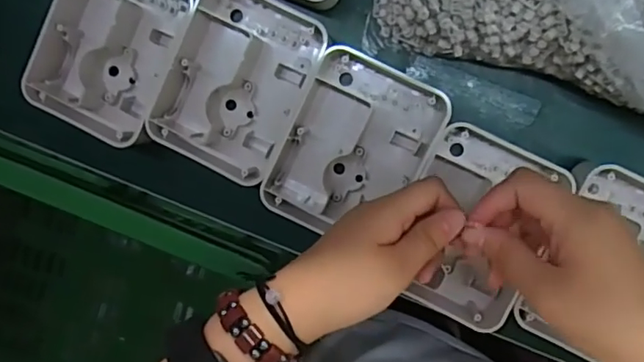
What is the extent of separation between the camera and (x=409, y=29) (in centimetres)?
38.5

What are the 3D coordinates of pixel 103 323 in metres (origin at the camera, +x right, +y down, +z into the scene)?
(-0.334, 0.218, 0.836)

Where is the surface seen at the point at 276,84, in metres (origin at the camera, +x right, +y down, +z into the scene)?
(-0.036, -0.076, 0.427)

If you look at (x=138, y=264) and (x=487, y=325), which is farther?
(x=138, y=264)

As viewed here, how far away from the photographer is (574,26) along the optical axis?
325 mm

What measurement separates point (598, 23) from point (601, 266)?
5.77 inches

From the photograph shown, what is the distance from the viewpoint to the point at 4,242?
779 mm

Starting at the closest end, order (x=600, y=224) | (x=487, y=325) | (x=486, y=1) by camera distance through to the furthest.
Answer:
(x=600, y=224)
(x=486, y=1)
(x=487, y=325)

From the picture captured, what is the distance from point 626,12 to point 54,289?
0.818 meters

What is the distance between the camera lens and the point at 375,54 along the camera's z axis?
0.411m

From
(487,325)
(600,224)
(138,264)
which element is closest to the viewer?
(600,224)

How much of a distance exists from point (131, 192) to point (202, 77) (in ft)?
0.368

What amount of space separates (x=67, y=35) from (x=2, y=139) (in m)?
0.106

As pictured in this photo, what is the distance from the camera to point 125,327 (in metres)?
0.831

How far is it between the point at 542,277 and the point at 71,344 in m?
0.789

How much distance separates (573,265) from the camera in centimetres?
25.7

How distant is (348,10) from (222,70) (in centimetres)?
11.0

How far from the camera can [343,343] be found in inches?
16.71

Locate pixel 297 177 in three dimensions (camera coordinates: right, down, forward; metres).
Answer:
(-0.019, -0.003, 0.424)

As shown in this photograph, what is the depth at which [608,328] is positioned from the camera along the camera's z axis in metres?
0.249

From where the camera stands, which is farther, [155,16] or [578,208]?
[155,16]

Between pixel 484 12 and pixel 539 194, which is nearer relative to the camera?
pixel 539 194

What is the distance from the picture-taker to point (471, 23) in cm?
35.3
